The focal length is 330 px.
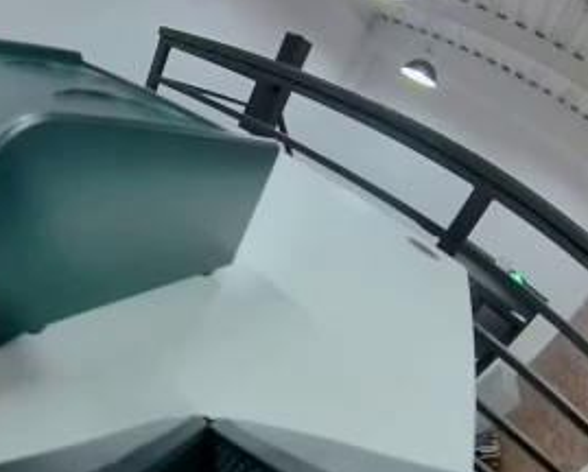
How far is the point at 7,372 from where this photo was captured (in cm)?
8.6

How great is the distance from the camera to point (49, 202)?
0.289ft

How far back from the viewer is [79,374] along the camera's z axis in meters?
0.103

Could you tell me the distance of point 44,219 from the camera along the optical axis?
3.51 inches

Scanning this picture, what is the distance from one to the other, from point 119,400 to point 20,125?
0.334 feet

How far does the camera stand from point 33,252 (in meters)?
0.091

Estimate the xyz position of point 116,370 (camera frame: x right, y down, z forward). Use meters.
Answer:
(-0.071, 0.055, 0.114)

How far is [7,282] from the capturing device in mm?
86

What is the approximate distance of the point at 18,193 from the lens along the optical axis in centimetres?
7.7

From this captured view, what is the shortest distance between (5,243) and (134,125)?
0.195 ft

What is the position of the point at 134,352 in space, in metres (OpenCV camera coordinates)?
(-0.068, 0.051, 0.126)

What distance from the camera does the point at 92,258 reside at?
11.7 cm

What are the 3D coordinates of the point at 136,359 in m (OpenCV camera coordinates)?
(-0.066, 0.053, 0.124)

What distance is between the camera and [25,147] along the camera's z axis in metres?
0.073
